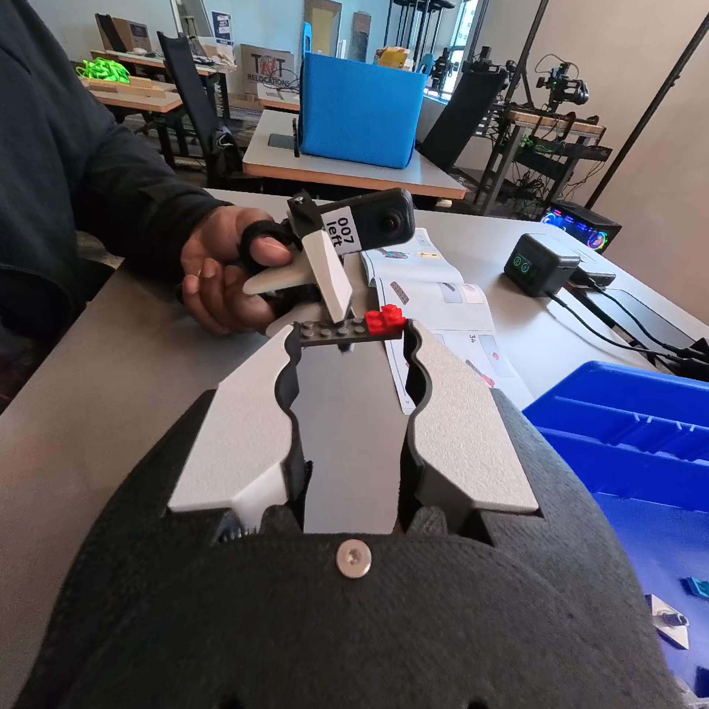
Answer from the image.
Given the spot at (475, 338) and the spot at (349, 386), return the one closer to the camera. Checking the spot at (475, 338) against the spot at (349, 386), the one with less depth is the spot at (349, 386).
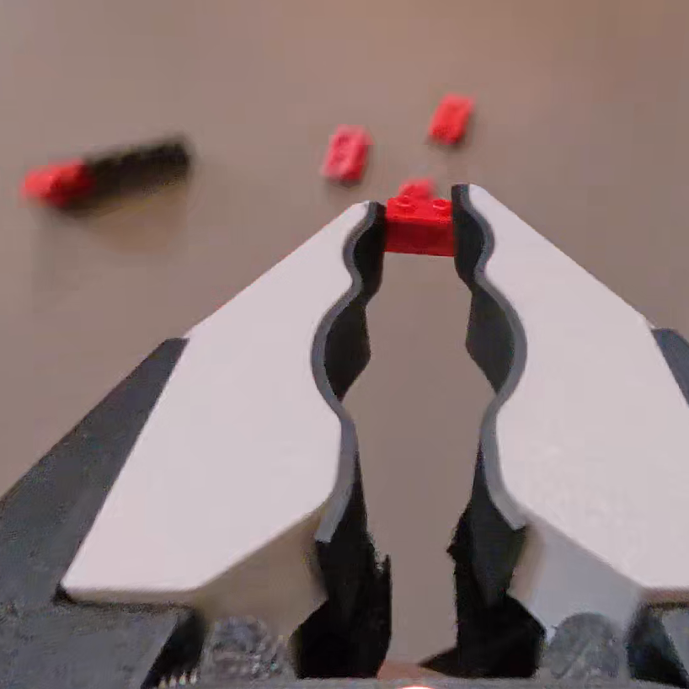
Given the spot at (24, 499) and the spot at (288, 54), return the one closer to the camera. Checking the spot at (24, 499) against the spot at (288, 54), the one with less depth is the spot at (24, 499).
